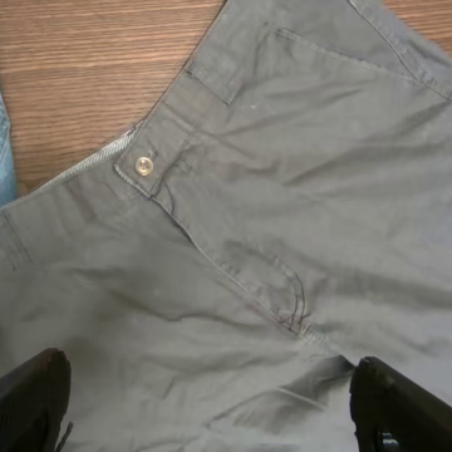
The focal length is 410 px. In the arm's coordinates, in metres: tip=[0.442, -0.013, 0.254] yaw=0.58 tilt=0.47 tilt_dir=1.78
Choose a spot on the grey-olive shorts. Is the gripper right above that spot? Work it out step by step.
Grey-olive shorts: pixel (330, 217)
Where the gripper would land: (156, 260)
Offset right in the picture: about 0.160 m
Offset up in the picture: about 0.038 m
Picture right, in the arm's axes = (cos(yaw), sin(yaw)) = (cos(0.58), sin(0.58)) = (0.836, 0.548)
Picture up, in the arm's axes = (-sin(yaw), cos(yaw)) = (-0.548, 0.836)
Move = offset right * picture right + offset up * picture up = 0.160 * (0.836, 0.548) + 0.038 * (-0.548, 0.836) = (0.113, 0.119) m
Goal = tip + move = (0.442, -0.013) + (0.113, 0.119) = (0.555, 0.106) m
Distance to move = sqrt(0.113^2 + 0.119^2) = 0.164 m
Lined up (within 0.02 m)? 0.164 >= 0.02, so no
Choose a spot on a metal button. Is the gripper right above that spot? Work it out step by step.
Metal button: pixel (143, 167)
Where the gripper would land: (156, 260)
Offset right in the picture: about -0.011 m
Offset up in the picture: about 0.079 m
Picture right, in the arm's axes = (cos(yaw), sin(yaw)) = (cos(0.58), sin(0.58)) = (0.836, 0.548)
Picture up, in the arm's axes = (-sin(yaw), cos(yaw)) = (-0.548, 0.836)
Move = offset right * picture right + offset up * picture up = -0.011 * (0.836, 0.548) + 0.079 * (-0.548, 0.836) = (-0.052, 0.060) m
Goal = tip + move = (0.442, -0.013) + (-0.052, 0.060) = (0.390, 0.047) m
Distance to move = sqrt((-0.052)^2 + 0.060^2) = 0.079 m
Lined up (within 0.02 m)? 0.079 >= 0.02, so no
